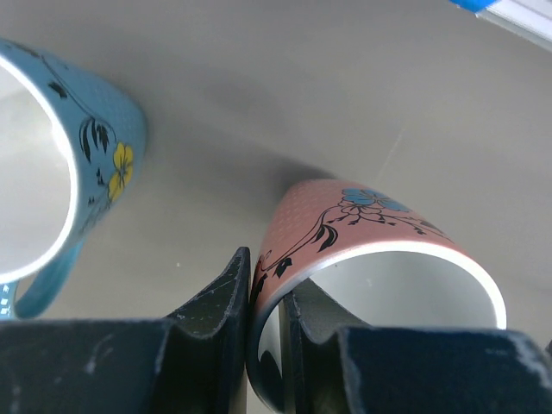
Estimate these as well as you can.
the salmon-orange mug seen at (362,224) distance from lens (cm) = 11.4
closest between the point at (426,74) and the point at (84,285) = point at (426,74)
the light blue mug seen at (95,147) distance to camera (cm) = 11.7
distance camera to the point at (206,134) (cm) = 20.2
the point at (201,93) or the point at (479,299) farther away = point at (201,93)
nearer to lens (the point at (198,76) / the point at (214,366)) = point at (214,366)
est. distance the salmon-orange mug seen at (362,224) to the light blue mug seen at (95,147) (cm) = 9.6
